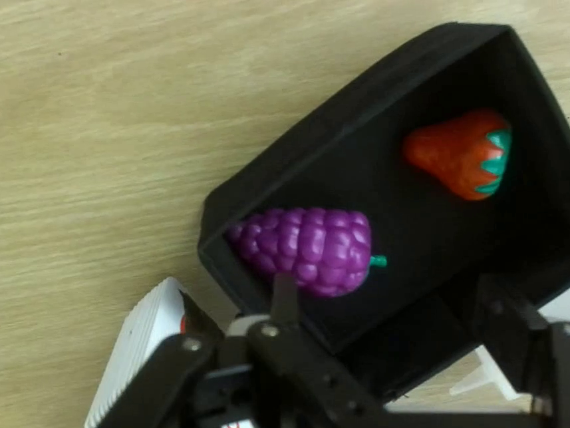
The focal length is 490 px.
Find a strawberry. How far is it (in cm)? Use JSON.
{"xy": [460, 156], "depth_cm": 23.6}
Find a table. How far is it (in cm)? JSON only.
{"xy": [43, 167], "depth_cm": 25.8}
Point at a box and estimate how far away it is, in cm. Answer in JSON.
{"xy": [356, 115], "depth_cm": 20.9}
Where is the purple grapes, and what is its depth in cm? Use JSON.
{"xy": [310, 249], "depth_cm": 24.3}
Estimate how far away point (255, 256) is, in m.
0.251
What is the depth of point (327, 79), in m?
0.258
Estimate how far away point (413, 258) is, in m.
0.298
